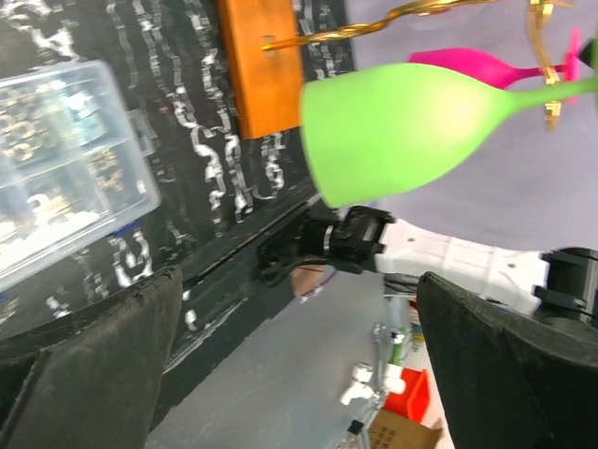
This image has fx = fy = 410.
Depth-wise, of the spot at pixel [80, 215] and the spot at pixel [160, 104], the nearer is the spot at pixel [80, 215].
Given the spot at pixel [451, 25] and the spot at pixel [316, 134], the farther one from the lens is the spot at pixel [451, 25].
The spot at pixel [80, 215] and the spot at pixel [316, 134] sit about 22.3 centimeters from each other.
The spot at pixel [309, 19] appears at a camera distance of 60.8 centimeters.
The distance from the camera to the spot at pixel [432, 255] is 49.5 centimeters.
The z-distance from the camera to the spot at pixel [385, 292] is 91.4 centimeters.
The spot at pixel [309, 19] and the spot at pixel [385, 292] are 58.3 centimeters apart.
The distance from the spot at pixel [451, 25] to the spot at pixel [432, 255] is 37.6 centimeters.
